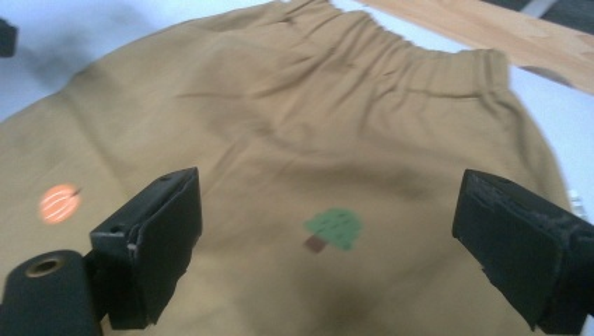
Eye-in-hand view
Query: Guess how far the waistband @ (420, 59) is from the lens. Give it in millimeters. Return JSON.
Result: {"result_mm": 229}
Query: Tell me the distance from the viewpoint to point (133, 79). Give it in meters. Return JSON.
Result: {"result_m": 0.248}
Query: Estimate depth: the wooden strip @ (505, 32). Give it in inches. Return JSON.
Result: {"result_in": 10.5}
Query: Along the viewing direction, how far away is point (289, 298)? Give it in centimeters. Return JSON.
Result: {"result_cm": 14.2}
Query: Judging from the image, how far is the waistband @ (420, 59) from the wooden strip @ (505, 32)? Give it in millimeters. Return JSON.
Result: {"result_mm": 106}
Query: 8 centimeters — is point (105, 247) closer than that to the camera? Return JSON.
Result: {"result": true}
